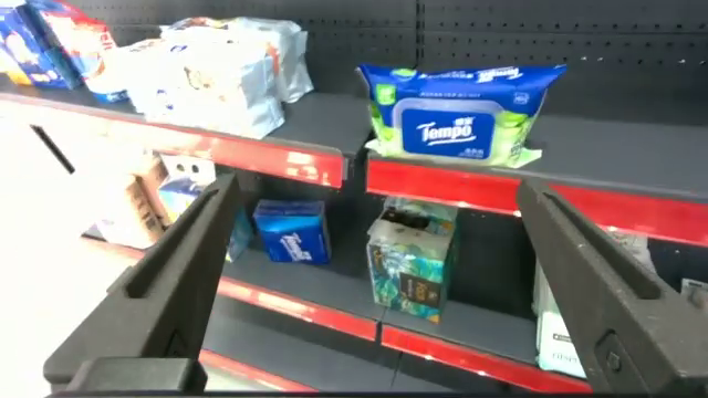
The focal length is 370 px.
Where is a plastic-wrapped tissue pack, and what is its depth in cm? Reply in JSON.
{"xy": [200, 83], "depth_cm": 48.6}
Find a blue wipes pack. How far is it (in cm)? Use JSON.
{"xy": [450, 115], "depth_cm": 38.2}
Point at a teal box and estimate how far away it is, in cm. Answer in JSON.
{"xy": [412, 244], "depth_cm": 61.4}
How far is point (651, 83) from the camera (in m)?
0.52
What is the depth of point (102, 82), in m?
0.66
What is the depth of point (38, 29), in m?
0.68
